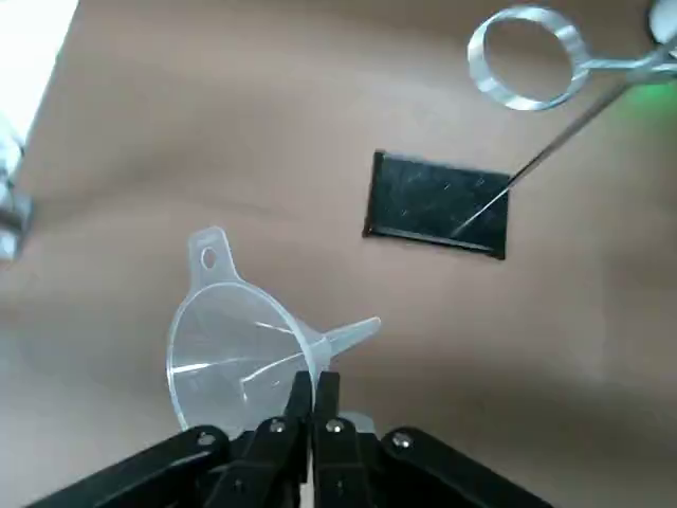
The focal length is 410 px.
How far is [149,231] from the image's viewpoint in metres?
0.578

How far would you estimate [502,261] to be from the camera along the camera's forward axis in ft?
1.955

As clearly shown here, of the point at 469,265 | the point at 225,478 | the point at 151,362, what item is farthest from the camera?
the point at 469,265

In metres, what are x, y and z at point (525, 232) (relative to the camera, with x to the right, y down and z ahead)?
(0.275, -0.041, 0.608)

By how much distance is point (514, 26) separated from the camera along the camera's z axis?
68.8cm

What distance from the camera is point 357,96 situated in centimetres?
64.2

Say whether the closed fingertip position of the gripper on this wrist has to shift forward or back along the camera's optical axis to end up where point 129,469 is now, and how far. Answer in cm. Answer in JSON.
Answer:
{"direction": "back", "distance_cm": 6.5}

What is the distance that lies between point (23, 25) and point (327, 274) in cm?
61.5

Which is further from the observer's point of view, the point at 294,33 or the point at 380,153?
the point at 294,33

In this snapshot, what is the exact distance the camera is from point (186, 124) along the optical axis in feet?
2.023

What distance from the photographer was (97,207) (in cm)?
58.1

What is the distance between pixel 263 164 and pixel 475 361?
0.413m

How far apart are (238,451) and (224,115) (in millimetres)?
603

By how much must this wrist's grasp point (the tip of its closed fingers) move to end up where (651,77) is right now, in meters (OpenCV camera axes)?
(0.234, -0.183, 0.140)

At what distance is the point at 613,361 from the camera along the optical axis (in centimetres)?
57.3

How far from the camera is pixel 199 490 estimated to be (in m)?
0.077

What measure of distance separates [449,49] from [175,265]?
1.805ft

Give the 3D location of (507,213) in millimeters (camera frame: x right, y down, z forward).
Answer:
(246, -69, 603)

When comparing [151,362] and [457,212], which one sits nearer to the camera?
[151,362]

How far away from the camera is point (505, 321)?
22.72 inches

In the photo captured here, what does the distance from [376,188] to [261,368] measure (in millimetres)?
433

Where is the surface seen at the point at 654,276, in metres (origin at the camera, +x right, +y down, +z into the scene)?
(0.466, 0.025, 0.604)

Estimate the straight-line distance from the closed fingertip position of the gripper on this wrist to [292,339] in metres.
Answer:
0.057

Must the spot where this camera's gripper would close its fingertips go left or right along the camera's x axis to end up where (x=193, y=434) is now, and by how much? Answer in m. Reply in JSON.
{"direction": "left", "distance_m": 0.029}

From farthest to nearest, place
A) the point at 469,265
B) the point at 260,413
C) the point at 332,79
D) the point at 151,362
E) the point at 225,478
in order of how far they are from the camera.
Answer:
1. the point at 332,79
2. the point at 469,265
3. the point at 151,362
4. the point at 260,413
5. the point at 225,478

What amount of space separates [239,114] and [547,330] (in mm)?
552

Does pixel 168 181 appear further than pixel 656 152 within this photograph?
No
